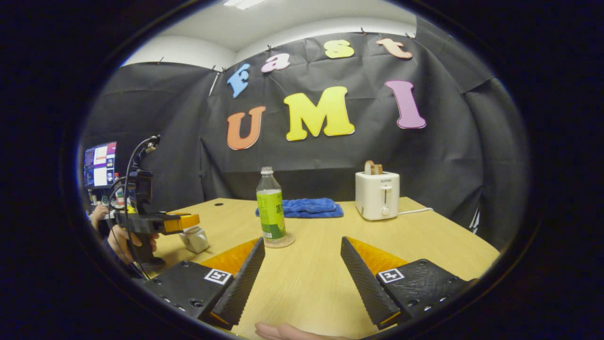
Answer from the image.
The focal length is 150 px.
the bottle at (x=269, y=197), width 0.06 m, roughly.
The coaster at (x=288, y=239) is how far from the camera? Depth: 0.36 m.
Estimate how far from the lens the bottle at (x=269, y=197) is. It's roughly 0.33 m from the lens.
